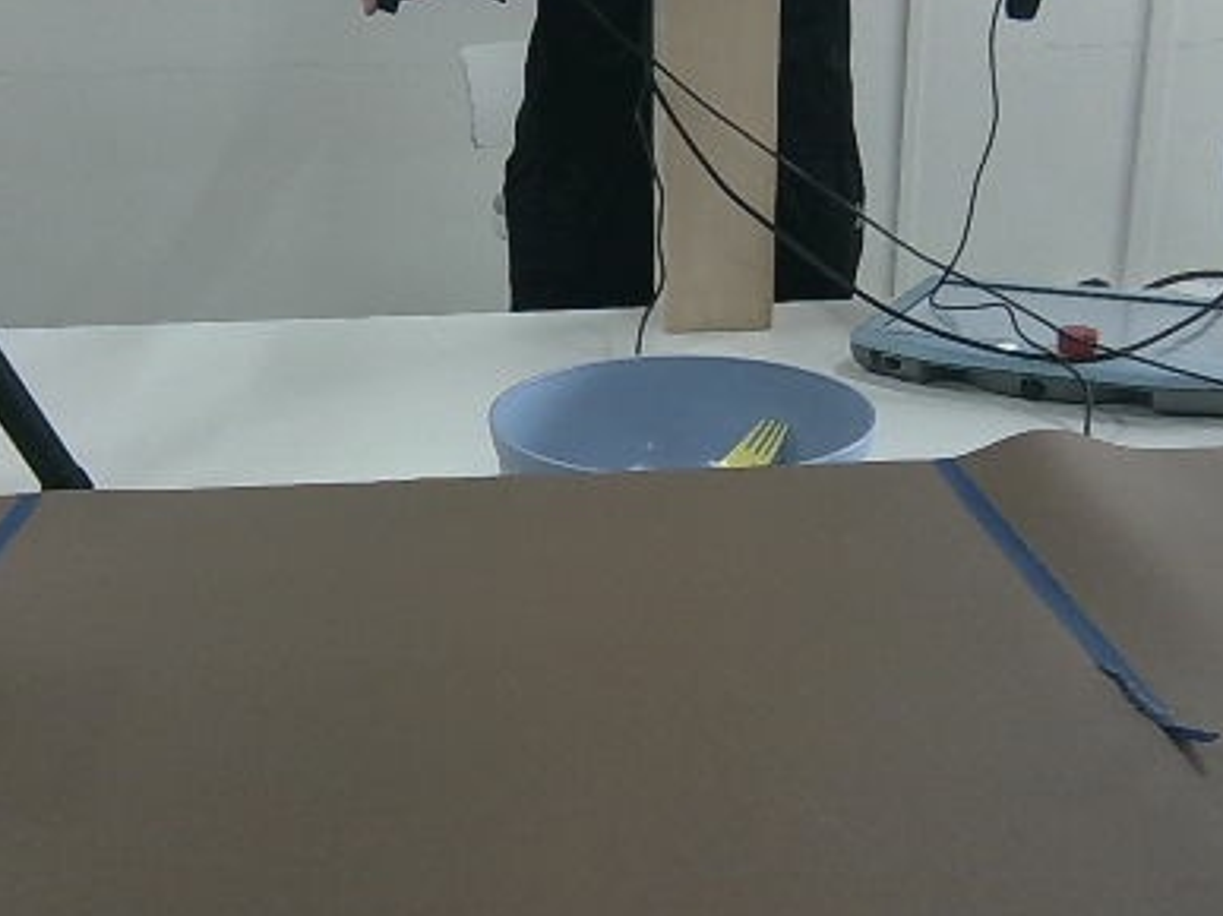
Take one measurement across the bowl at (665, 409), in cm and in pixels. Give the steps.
Real span ≈ 19.5 cm
Edges: (490, 420), (866, 403)
Span in the image = √((866 − 490)² + (420 − 403)²) = 376 px
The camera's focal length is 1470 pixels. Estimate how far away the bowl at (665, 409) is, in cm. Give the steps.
Distance from the camera = focal length × real span / span in the image = 1470 × 19.5 / 376 = 76.2 cm
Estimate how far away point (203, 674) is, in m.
0.482
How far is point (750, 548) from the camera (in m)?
0.569
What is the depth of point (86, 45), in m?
2.359
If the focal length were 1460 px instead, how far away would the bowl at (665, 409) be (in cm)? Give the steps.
Distance from the camera = focal length × real span / span in the image = 1460 × 19.5 / 376 = 75.7 cm
